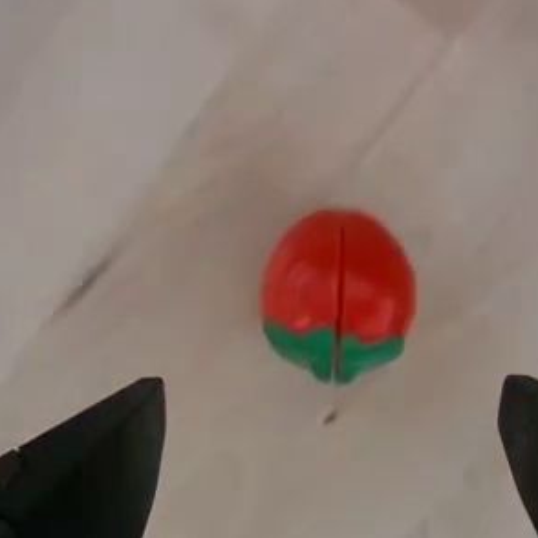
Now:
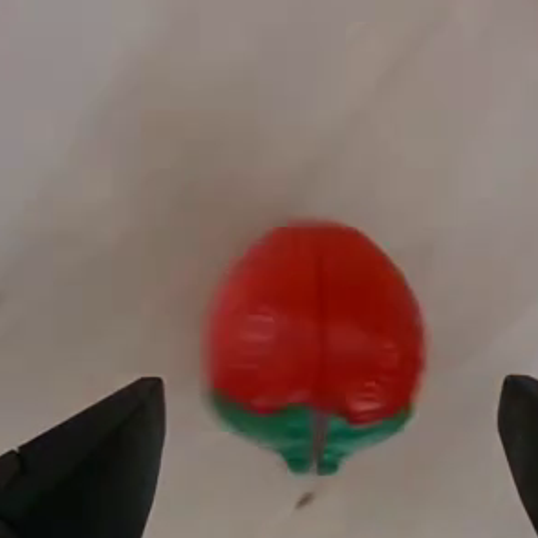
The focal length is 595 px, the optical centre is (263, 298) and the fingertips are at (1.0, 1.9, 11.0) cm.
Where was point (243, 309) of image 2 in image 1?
[288, 266]
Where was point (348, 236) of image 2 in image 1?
[364, 221]
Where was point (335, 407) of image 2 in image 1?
[349, 331]
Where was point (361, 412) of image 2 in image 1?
[368, 336]
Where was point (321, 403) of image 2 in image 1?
[339, 332]
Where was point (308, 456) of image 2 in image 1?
[329, 371]
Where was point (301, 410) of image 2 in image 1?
[325, 335]
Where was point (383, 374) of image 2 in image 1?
[384, 314]
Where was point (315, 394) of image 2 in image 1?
[335, 325]
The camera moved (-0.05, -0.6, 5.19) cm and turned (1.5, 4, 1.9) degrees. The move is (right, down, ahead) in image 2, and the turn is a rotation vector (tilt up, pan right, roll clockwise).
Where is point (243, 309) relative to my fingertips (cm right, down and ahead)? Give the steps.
Match in image 1: (288, 266)
Lens distortion: small
Corrected for the turn = (288, 266) rotated by (-1.5, -4, -1.9) degrees = (246, 281)
Disparity in y = 281 - 309 = -28 px
Pixels from centre = 281 - 298 = -17 px
Depth = (focal length * move down - pixels from centre * move ahead) / disparity = (595 * (-0.6) - (-17) * 5.19) / (-28) = (-357 - (-88.23)) / (-28) = -268.77 / (-28) = 9.6 cm
Right of the camera = (x - centre x) * depth / focal length = (243 - 263) * 9.6 / 595 = -0.3 cm
Down from the camera = (y - centre y) * depth / focal length = (309 - 298) * 9.6 / 595 = 0.2 cm
Offset = (right, down, depth) - fingertips = (-0.3, 0.2, 9.6) - (1.0, 1.9, 11.0) = (-1.3, -1.7, -1.4) cm
Would closing now pinch that exact spot? no
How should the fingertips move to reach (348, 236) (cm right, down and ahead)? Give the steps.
Match in image 1: (364, 221)
Lens distortion: small
Corrected for the turn = (364, 221) rotated by (-1.5, -4, -1.9) degrees = (319, 235)
Disparity in x = 319 - 348 = -29 px
Pixels from centre = 319 - 263 = 56 px
Depth = (focal length * move right - pixels from centre * move ahead) / disparity = (595 * (-0.05) - 56 * 5.19) / (-29) = (-29.75 - 290.64) / (-29) = -320.39 / (-29) = 11.0 cm
Right of the camera = (x - centre x) * depth / focal length = (348 - 263) * 11.0 / 595 = 1.6 cm
Down from the camera = (y - centre y) * depth / focal length = (236 - 298) * 11.0 / 595 = -1.1 cm
Offset = (right, down, depth) - fingertips = (1.6, -1.1, 11.0) - (1.0, 1.9, 11.0) = (0.6, -3.0, 0.0) cm
Would closing now pinch that exact spot? no
